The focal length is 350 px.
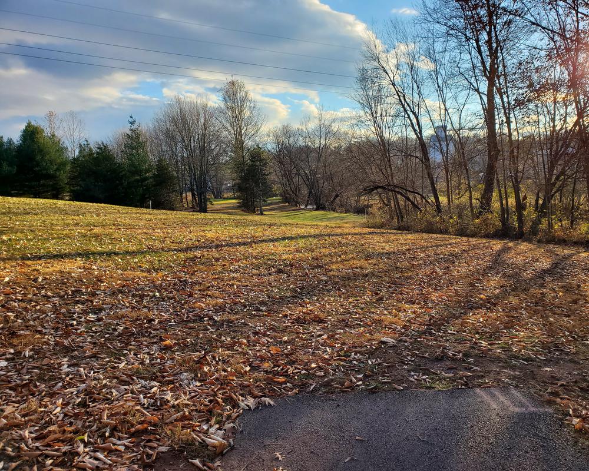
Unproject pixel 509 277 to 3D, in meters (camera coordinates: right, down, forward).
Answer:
(5.01, 0.98, 8.26)

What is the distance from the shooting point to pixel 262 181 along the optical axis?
3872cm

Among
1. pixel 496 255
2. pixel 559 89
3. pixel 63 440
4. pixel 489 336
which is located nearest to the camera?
pixel 63 440

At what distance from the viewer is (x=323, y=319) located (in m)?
5.23

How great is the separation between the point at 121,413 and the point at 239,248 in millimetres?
7087

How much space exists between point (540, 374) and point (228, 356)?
3268 millimetres

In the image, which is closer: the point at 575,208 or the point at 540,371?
the point at 540,371

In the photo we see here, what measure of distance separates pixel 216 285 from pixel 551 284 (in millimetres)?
7204

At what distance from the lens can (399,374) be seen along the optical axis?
11.9ft

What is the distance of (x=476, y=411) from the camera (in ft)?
9.74

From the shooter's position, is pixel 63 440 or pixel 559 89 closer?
pixel 63 440

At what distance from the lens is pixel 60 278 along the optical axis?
573 centimetres

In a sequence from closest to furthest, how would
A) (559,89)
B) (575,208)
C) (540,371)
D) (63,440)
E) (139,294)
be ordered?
(63,440)
(540,371)
(139,294)
(559,89)
(575,208)

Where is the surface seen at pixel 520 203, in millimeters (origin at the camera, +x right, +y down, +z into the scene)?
(10292, -1459, 16094)

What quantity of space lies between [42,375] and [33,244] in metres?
5.55

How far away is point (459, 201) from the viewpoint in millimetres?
19875

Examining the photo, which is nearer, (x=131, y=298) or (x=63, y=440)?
(x=63, y=440)

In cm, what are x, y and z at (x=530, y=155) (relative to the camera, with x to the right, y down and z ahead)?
(1089, -368, 1634)

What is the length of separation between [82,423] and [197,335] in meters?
1.80

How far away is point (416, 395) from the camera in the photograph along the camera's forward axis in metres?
3.21

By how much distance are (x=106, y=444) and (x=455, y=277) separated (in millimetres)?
7646

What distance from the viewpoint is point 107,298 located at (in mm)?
5230

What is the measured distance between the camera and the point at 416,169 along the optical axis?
2475cm
